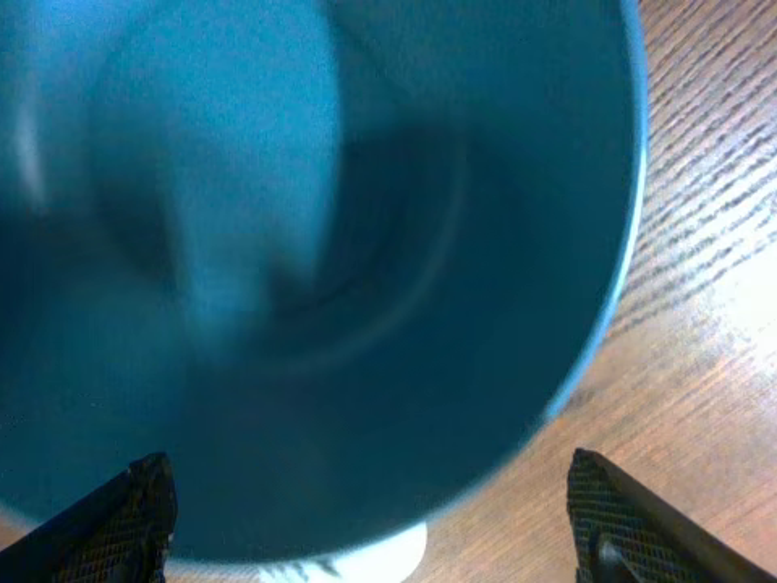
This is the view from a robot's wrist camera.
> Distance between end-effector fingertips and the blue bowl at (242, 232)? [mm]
91
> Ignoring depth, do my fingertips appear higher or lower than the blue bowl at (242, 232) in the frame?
lower
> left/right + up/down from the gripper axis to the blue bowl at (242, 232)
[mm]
left by 36, up by 20
